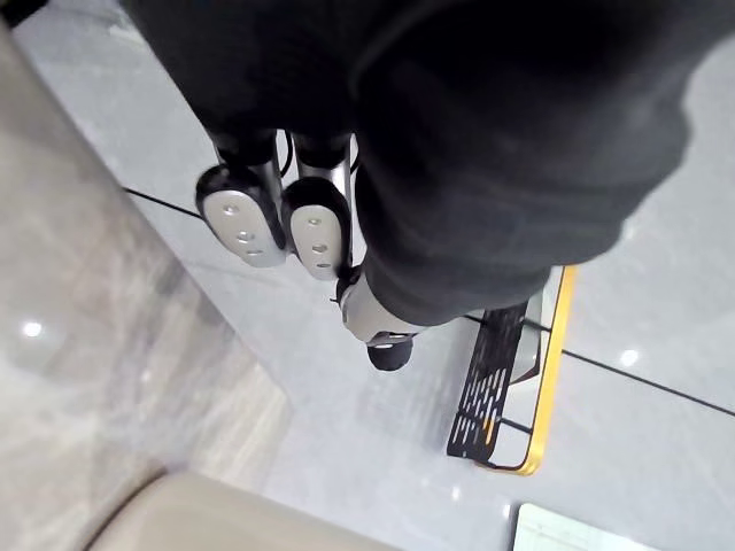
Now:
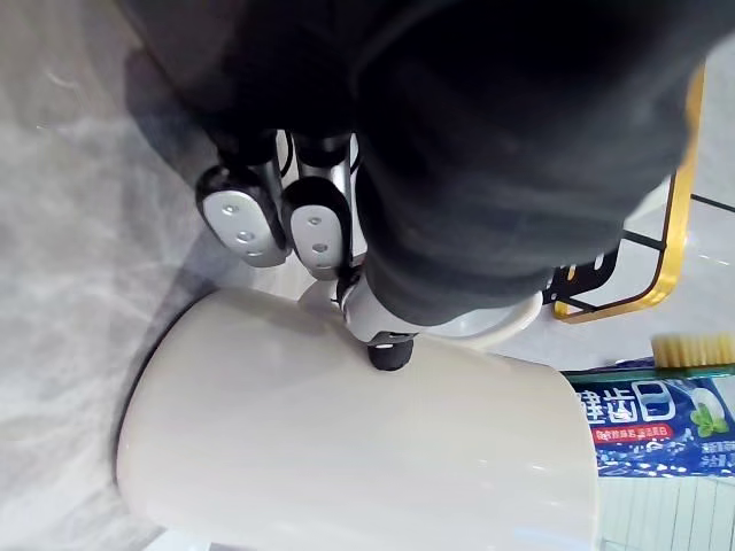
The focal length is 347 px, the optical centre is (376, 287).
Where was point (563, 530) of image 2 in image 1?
out of view
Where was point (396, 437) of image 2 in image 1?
out of view
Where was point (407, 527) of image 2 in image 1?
out of view
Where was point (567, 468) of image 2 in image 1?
out of view
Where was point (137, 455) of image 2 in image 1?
out of view
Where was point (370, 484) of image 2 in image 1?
out of view
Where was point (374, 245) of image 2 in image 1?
on the gripper
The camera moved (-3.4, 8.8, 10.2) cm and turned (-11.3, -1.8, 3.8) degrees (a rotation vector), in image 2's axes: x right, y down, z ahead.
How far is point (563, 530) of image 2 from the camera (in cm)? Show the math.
Match in image 1: out of view, so can't triangulate
Estimated depth: about 10.6 cm
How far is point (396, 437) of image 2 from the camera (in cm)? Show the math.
Match in image 1: out of view, so can't triangulate
Estimated depth: about 10.9 cm
